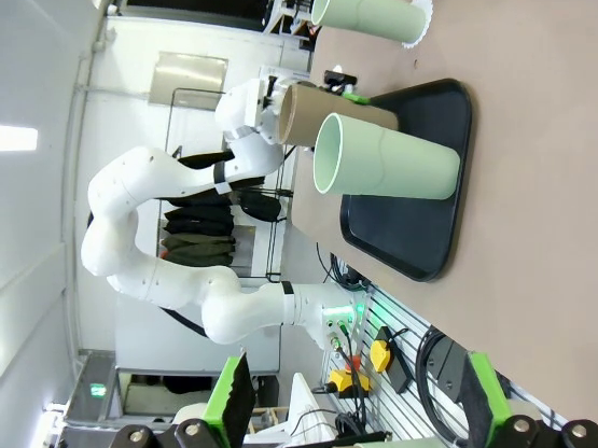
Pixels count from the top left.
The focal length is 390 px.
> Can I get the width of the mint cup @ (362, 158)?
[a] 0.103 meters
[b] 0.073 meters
b
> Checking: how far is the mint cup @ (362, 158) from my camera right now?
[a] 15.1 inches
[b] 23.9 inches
a
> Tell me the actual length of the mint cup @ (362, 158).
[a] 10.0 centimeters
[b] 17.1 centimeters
b
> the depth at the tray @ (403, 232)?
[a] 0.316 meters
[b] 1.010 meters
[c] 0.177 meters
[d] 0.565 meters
d
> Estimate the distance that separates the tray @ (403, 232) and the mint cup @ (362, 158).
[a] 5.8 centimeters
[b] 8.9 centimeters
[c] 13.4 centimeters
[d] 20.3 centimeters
d
